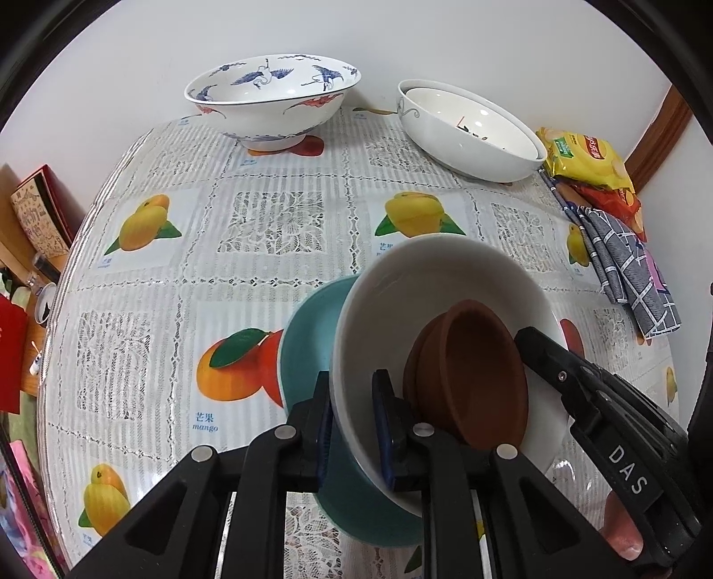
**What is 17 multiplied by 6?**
17 multiplied by 6 is 102.

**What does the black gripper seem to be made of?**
It seems to be made of hard black plastic or coated metal, with metal screws.

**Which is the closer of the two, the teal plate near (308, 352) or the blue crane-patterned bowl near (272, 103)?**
Comparing the teal plate near (308, 352) with the blue crane-patterned bowl near (272, 103), the nearer to the camera is the teal plate.

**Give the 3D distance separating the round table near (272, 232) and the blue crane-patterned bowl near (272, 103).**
In the real scene, the round table near (272, 232) and the blue crane-patterned bowl near (272, 103) are separated by 0.108 m, point to point.

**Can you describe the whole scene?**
A table against a pale wall is covered with a cloth printed with text and fruit. Several dishes are on it, including a bowl decorated with blue birds, and a tilted white bowl is at a black gripper in front. A yellow snack packet and a folded dark checked cloth are at the right edge.

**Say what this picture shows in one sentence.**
A black gripper is at a tilted white bowl with a small brown bowl inside it, above a teal dish on a table with a fruit-print cloth.

